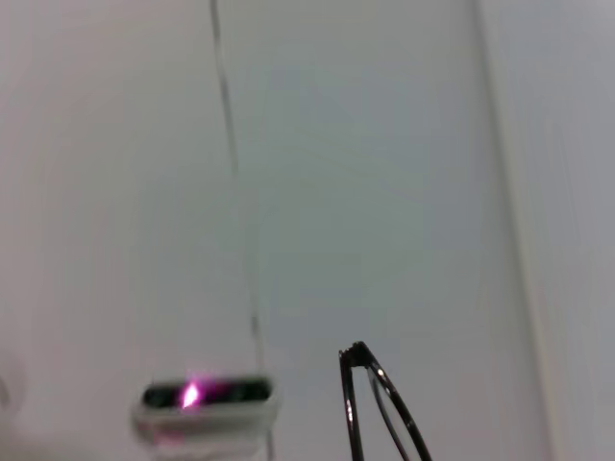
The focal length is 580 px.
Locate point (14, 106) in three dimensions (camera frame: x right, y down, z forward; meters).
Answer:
(-0.354, -0.149, 0.696)

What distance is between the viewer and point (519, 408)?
0.770m

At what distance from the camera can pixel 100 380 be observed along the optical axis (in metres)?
0.678

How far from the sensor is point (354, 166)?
0.758m

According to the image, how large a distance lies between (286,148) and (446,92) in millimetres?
230

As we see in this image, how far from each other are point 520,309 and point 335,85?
384 mm

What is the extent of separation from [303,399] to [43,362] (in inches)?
11.95

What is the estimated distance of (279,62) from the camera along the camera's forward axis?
755mm

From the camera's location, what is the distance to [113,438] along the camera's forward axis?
67.5 cm

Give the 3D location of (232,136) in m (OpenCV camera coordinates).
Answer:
(-0.103, -0.120, 0.734)

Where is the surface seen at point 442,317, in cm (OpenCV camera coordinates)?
(16.7, 11.2, 76.0)

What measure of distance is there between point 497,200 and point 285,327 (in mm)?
329

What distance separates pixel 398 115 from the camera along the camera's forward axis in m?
0.774

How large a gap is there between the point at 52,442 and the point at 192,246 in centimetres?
27.0

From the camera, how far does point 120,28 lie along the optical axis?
2.358 ft

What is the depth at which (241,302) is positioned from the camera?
0.717 meters

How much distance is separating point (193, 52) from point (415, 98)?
294 millimetres

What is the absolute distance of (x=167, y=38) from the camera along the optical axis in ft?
2.375
